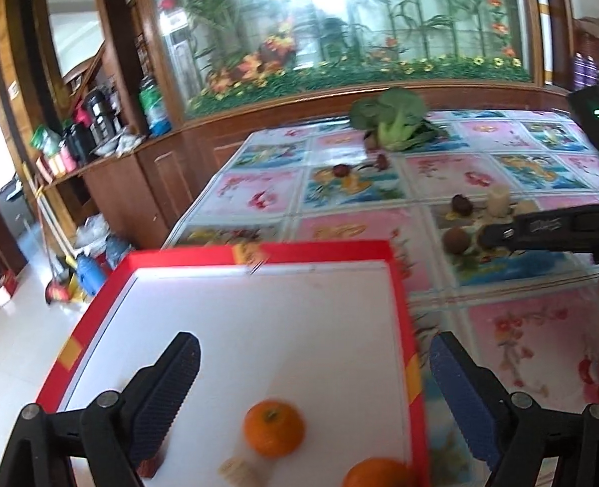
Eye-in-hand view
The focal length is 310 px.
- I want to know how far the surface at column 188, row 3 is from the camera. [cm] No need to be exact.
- The surface at column 188, row 3 sits about 104 centimetres away.
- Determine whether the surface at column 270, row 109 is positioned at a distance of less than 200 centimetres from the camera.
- Yes.
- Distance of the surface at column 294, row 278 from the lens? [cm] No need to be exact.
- Depth: 26 centimetres.
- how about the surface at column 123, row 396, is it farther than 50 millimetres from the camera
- Yes.
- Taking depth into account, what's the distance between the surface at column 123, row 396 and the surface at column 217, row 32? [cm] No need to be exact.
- Straight line: 150 centimetres.
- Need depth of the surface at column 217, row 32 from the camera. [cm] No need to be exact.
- Approximately 113 centimetres.
